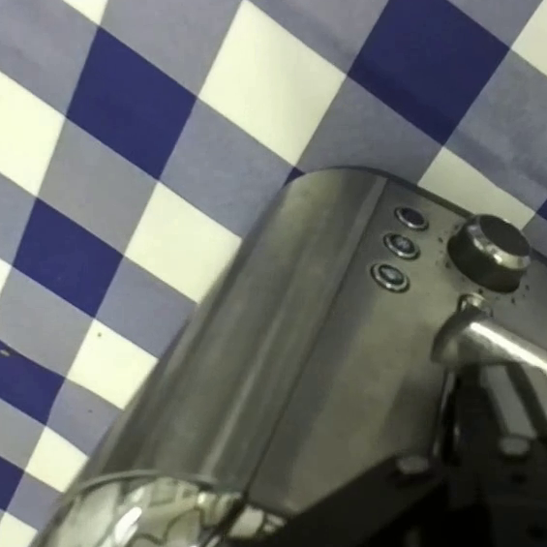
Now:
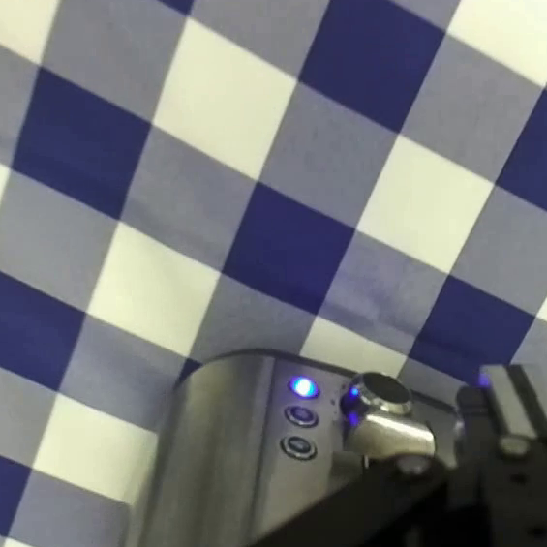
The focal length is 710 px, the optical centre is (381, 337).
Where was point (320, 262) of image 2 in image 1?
[460, 83]
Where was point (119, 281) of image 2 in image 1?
[236, 67]
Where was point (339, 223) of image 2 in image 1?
[492, 37]
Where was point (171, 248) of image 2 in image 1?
[297, 36]
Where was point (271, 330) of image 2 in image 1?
[390, 151]
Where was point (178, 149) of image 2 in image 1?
out of view
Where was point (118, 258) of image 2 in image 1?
[238, 40]
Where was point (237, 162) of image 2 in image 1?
out of view
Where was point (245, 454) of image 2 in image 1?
[329, 273]
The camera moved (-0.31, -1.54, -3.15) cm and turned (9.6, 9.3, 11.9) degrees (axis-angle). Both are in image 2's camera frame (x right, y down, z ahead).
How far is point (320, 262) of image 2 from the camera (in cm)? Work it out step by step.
In image 1: (460, 83)
Lens distortion: small
Corrected for the turn = (460, 83) rotated by (-9.6, -9.3, -11.9) degrees = (304, 212)
Parallax in y = 212 - 262 = -50 px
Pixels from centre = 212 - 337 = -125 px
Depth = (focal length · move down - pixels from centre · move ahead) / parallax = (710 · (-1.54) - (-125) · (-3.15)) / (-50) = (-1093.4 - 393.75) / (-50) = -1487.15 / (-50) = 29.7 cm
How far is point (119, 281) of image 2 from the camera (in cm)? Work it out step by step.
In image 1: (236, 67)
Lens distortion: small
Corrected for the turn = (236, 67) rotated by (-9.6, -9.3, -11.9) degrees = (79, 232)
Parallax in y = 232 - 281 = -49 px
Pixels from centre = 232 - 337 = -105 px
Depth = (focal length · move down - pixels from centre · move ahead) / parallax = (710 · (-1.54) - (-105) · (-3.15)) / (-49) = (-1093.4 - 330.75) / (-49) = -1424.15 / (-49) = 29.1 cm
